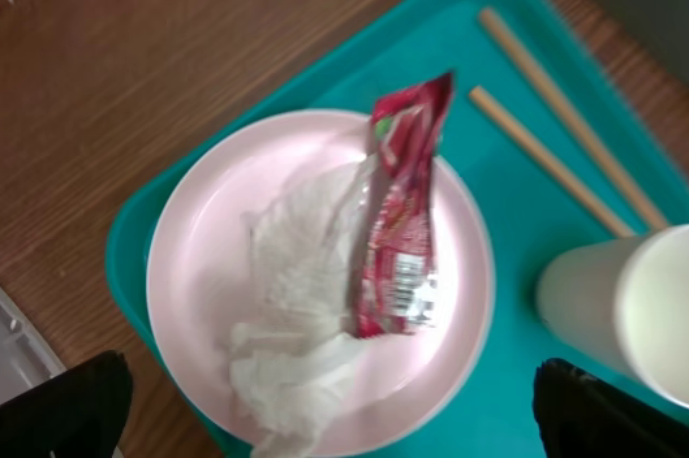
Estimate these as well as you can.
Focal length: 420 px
If the image were mirrored left to right before planning, on which side, left or right, would the white cup @ (650, 319) appear?
Answer: left
Viewed in portrait after an anticlockwise quarter-turn, does the white cup @ (650, 319) lie toward the top or bottom?
Answer: top
